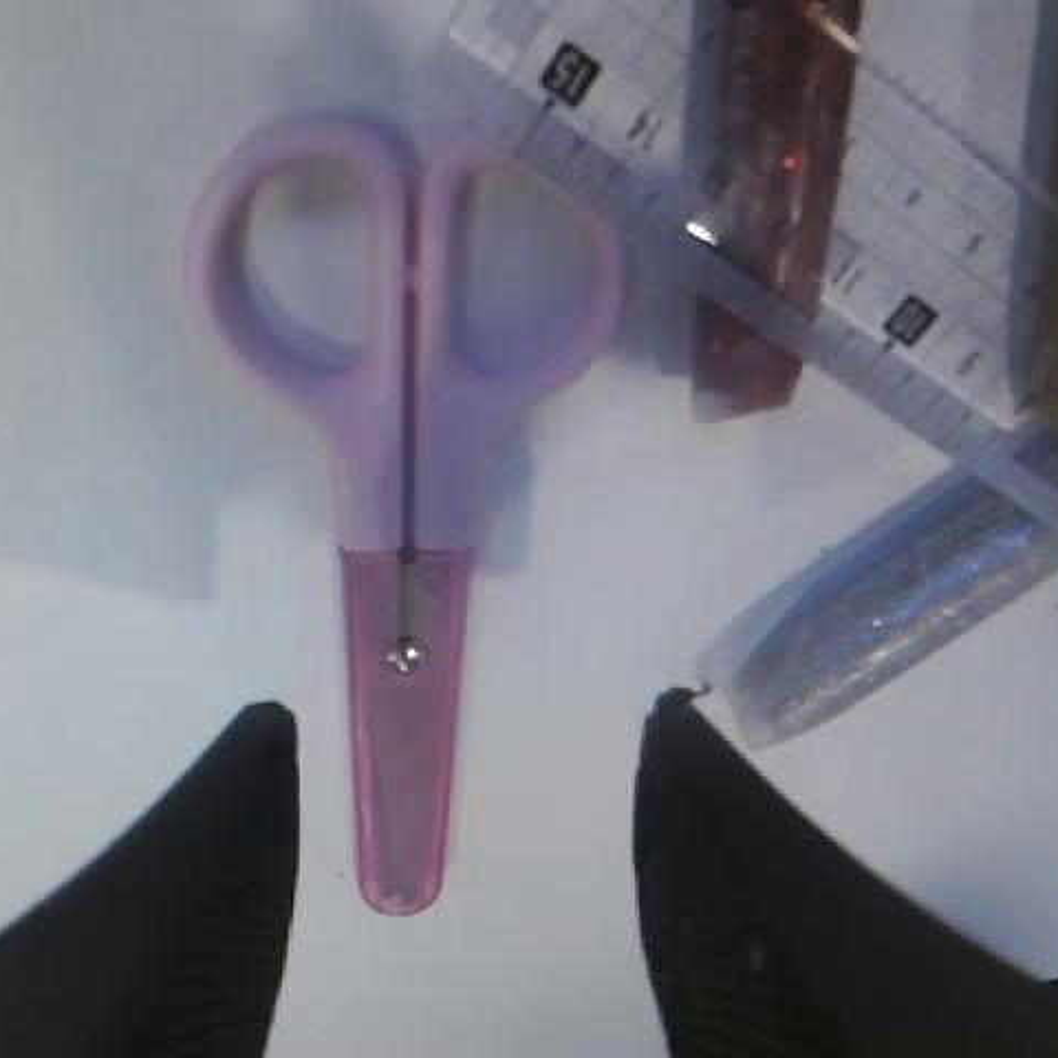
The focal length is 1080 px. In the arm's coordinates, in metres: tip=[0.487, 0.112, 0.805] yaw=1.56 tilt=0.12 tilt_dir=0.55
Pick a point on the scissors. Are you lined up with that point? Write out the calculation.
Scissors: at (406, 486)
Going straight down, the gripper lands at: (452, 604)
Offset right in the picture ≈ -0.006 m
Offset up in the picture ≈ 0.018 m
Picture right, in the arm's axes = (cos(yaw), sin(yaw)) = (cos(1.56), sin(1.56)) = (0.011, 1.000)
Picture up, in the arm's axes = (-sin(yaw), cos(yaw)) = (-1.000, 0.011)
Move = offset right · picture right + offset up · picture up = -0.006 · (0.011, 1.000) + 0.018 · (-1.000, 0.011) = (-0.018, -0.006) m
Goal = tip + move = (0.487, 0.112) + (-0.018, -0.006) = (0.469, 0.106) m
Distance to move = √((-0.018)² + (-0.006)²) = 0.019 m
Lined up (within 0.02 m)? 0.019 < 0.02, so yes
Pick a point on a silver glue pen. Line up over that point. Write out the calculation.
Silver glue pen: at (935, 607)
Going straight down, the gripper lands at: (452, 604)
Offset right in the picture ≈ 0.066 m
Offset up in the picture ≈ 0.001 m
Picture right, in the arm's axes = (cos(yaw), sin(yaw)) = (cos(1.56), sin(1.56)) = (0.011, 1.000)
Picture up, in the arm's axes = (-sin(yaw), cos(yaw)) = (-1.000, 0.011)
Move = offset right · picture right + offset up · picture up = 0.066 · (0.011, 1.000) + 0.001 · (-1.000, 0.011) = (0.000, 0.066) m
Goal = tip + move = (0.487, 0.112) + (0.000, 0.066) = (0.487, 0.178) m
Distance to move = √(0.000² + 0.066²) = 0.066 m
Lined up already (within 0.02 m)? 0.066 ≥ 0.02, so no
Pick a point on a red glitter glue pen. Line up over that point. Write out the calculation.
Red glitter glue pen: at (770, 199)
Going straight down, the gripper lands at: (452, 604)
Offset right in the picture ≈ 0.034 m
Offset up in the picture ≈ 0.057 m
Picture right, in the arm's axes = (cos(yaw), sin(yaw)) = (cos(1.56), sin(1.56)) = (0.011, 1.000)
Picture up, in the arm's axes = (-sin(yaw), cos(yaw)) = (-1.000, 0.011)
Move = offset right · picture right + offset up · picture up = 0.034 · (0.011, 1.000) + 0.057 · (-1.000, 0.011) = (-0.057, 0.035) m
Goal = tip + move = (0.487, 0.112) + (-0.057, 0.035) = (0.430, 0.147) m
Distance to move = √((-0.057)² + 0.035²) = 0.067 m
Lined up already (within 0.02 m)? 0.067 ≥ 0.02, so no
